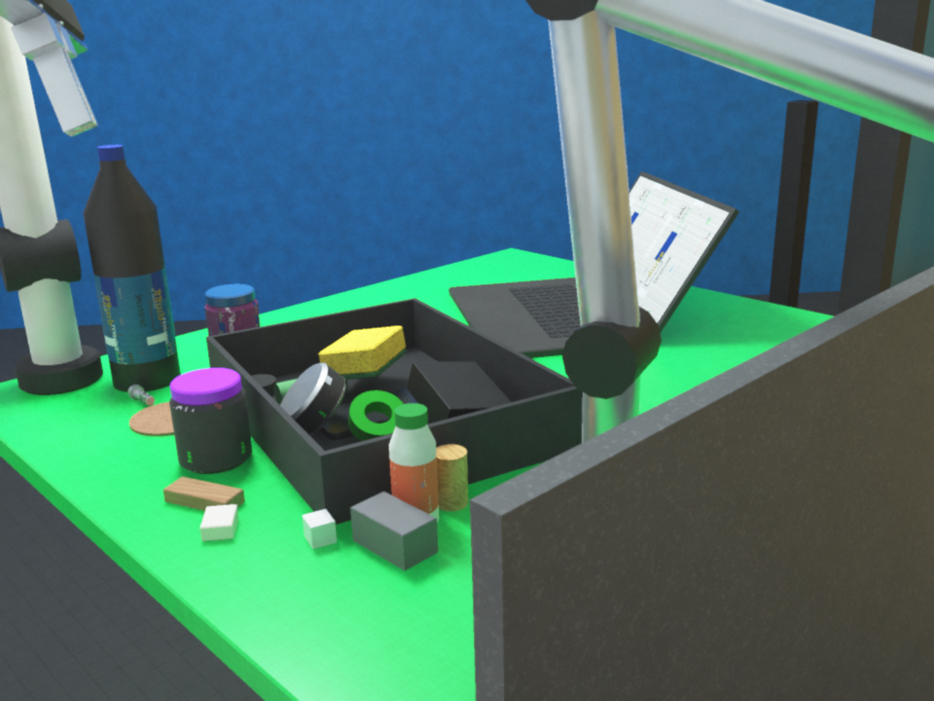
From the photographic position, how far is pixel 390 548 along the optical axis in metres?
0.78

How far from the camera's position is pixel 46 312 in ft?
3.79

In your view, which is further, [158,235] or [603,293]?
[158,235]

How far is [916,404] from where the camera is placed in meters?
0.75

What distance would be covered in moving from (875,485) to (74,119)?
685mm

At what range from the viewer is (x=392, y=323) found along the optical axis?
50.06 inches

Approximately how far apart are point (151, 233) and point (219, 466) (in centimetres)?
35.4

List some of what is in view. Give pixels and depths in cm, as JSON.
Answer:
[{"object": "laptop", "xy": [662, 268], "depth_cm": 134.2}, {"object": "bolt", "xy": [140, 394], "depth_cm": 113.1}]

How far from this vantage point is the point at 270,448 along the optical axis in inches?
38.19

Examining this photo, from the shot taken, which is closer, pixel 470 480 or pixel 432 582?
pixel 432 582

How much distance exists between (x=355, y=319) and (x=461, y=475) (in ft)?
1.44

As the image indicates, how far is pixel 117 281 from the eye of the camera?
3.686ft

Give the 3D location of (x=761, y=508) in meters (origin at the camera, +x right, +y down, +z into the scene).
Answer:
(0.190, 0.102, 0.581)

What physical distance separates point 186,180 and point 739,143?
2.60 m

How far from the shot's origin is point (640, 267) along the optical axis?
140.3cm

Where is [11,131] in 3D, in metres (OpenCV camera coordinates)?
(-0.555, -0.266, 1.094)

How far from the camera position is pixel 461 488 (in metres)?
0.86

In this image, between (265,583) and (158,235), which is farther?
(158,235)
